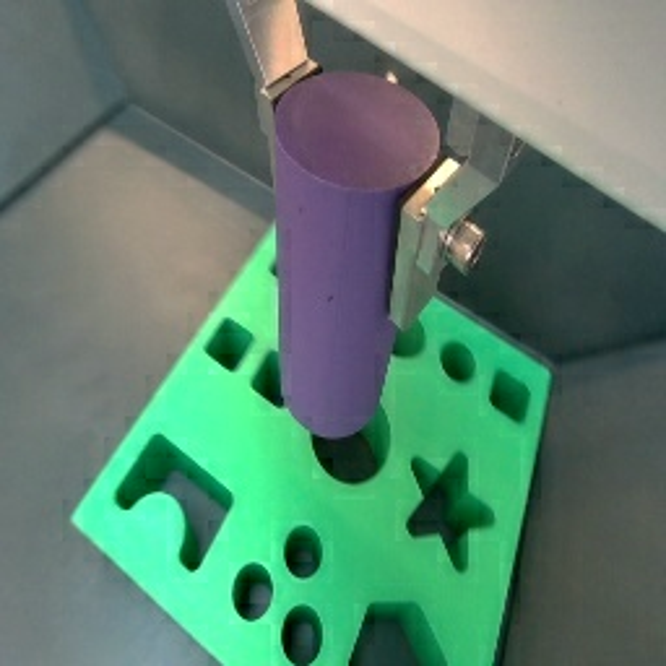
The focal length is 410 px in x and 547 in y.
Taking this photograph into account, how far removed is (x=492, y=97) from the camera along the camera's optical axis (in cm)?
7.2

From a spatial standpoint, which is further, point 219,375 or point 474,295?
point 474,295

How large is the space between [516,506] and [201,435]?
0.665 ft

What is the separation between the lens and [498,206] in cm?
31.8

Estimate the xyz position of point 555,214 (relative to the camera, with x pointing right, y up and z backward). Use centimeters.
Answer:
(17.1, 6.6, -30.0)

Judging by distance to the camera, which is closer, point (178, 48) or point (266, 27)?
point (266, 27)

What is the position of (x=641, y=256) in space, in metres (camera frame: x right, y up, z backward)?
(0.226, 0.041, -0.288)

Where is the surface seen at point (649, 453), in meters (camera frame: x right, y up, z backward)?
(0.217, -0.061, -0.269)

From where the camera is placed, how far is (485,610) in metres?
0.228

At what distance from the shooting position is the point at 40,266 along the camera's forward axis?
0.367m

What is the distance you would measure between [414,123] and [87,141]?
1.479 feet

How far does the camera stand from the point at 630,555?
24.5 cm

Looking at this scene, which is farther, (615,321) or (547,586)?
(615,321)

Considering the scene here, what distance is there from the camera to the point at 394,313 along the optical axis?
132mm

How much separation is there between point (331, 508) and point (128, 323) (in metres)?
0.219

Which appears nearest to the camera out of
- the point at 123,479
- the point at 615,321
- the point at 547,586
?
the point at 123,479

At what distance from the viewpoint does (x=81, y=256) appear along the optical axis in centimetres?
37.6

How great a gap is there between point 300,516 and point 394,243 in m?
0.165

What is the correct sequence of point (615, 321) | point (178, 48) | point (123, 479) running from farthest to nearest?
point (178, 48) > point (615, 321) > point (123, 479)

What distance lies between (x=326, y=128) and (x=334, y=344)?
0.179ft

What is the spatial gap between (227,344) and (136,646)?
0.158m

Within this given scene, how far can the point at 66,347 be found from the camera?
0.333 meters

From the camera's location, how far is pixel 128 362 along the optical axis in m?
0.333
